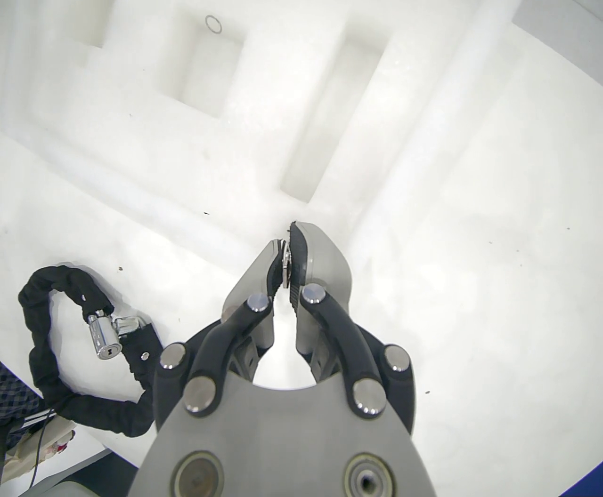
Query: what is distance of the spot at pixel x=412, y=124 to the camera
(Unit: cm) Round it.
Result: 12 cm
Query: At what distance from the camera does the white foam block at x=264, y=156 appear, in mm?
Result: 141 mm
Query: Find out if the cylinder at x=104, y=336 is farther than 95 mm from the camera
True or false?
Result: true
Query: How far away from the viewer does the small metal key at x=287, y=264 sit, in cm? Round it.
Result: 11 cm
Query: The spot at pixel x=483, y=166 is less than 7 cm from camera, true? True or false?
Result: false
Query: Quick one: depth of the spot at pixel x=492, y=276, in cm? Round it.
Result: 16 cm
